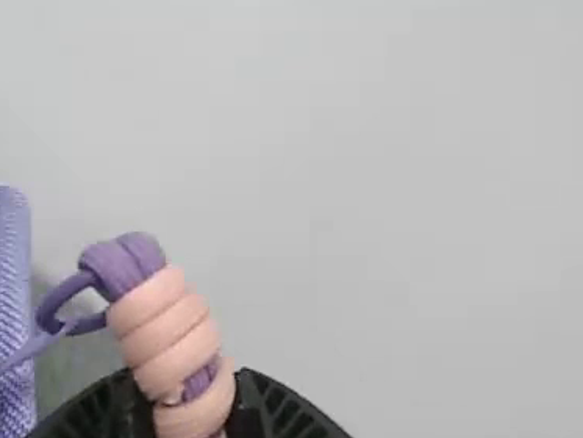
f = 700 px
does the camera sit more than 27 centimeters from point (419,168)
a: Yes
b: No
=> a
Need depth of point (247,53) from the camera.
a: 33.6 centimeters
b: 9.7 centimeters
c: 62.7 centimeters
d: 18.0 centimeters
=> a
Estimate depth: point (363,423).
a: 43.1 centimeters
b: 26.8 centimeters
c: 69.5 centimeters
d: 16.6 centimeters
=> a
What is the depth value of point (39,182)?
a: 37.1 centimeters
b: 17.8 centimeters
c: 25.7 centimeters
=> a
